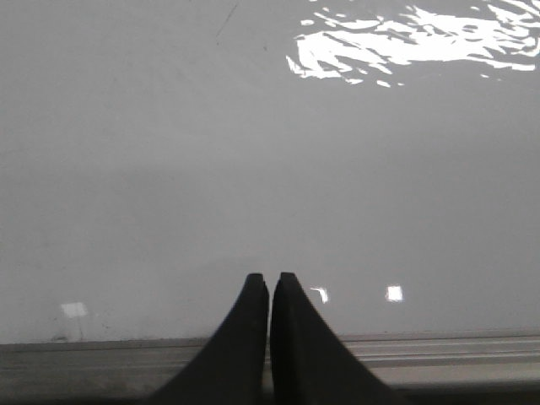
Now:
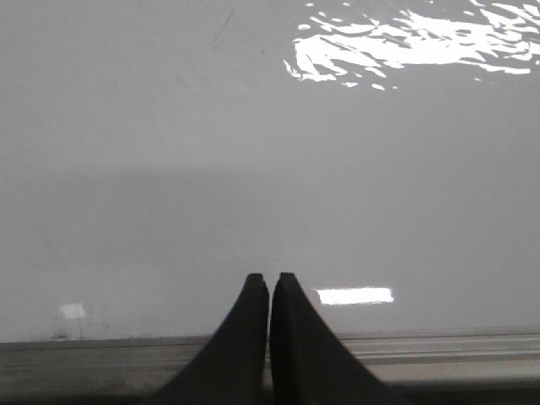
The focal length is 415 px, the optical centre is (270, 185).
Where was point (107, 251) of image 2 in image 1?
[107, 250]
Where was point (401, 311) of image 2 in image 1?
[403, 312]
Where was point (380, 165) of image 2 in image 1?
[385, 164]
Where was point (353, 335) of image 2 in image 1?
[356, 337]
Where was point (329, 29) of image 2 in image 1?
[333, 25]
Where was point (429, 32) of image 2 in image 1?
[435, 28]
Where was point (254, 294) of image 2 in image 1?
on the gripper
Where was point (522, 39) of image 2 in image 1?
[530, 34]
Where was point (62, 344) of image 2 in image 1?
[61, 345]
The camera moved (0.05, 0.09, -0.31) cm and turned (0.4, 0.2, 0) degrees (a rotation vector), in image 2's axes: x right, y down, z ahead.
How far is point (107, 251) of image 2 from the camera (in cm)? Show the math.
Same point in image 1: (107, 250)
Lens distortion: small
Corrected for the turn = (107, 250) rotated by (-0.4, -0.2, 0) degrees = (105, 253)
Disparity in x = 105 - 107 = -2 px, too small to triangulate
Depth by eye ≈ 18.1 cm
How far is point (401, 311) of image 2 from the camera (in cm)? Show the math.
Same point in image 1: (403, 312)
Lens distortion: small
Corrected for the turn = (403, 312) rotated by (-0.4, -0.2, 0) degrees = (402, 315)
Disparity in y = 315 - 311 = 4 px, too small to triangulate
Depth by eye ≈ 16.6 cm
